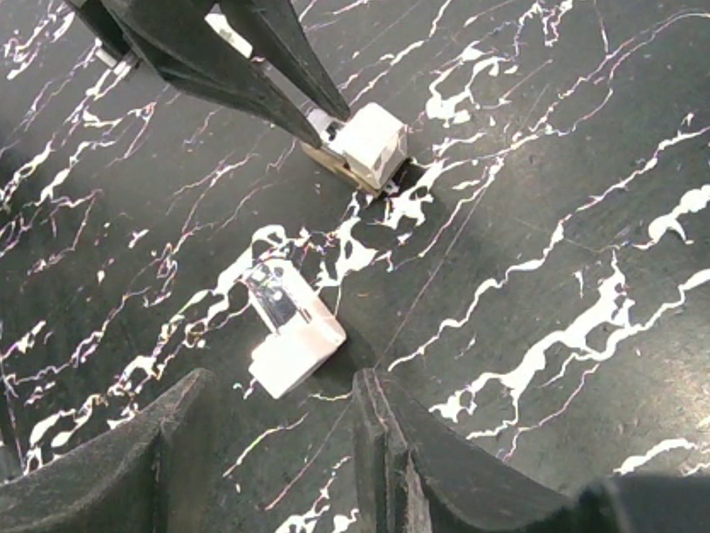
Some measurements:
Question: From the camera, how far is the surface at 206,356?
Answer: 34.6 cm

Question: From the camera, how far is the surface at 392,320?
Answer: 30.4 cm

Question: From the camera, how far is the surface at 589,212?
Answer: 27.9 cm

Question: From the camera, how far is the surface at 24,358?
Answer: 41.3 cm

